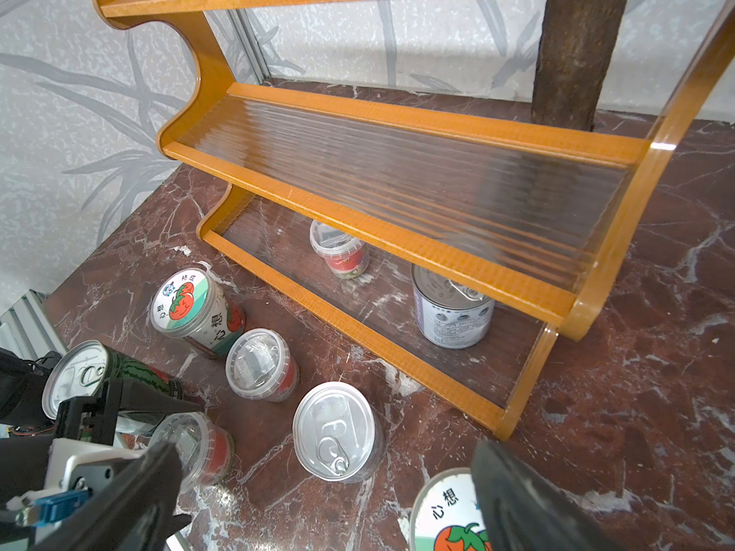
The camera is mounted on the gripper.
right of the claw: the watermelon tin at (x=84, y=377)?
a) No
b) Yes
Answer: a
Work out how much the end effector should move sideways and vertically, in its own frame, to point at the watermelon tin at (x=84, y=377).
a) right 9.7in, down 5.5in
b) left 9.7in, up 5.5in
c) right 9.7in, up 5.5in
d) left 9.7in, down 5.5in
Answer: d
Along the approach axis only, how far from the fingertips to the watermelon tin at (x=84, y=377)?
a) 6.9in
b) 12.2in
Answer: a
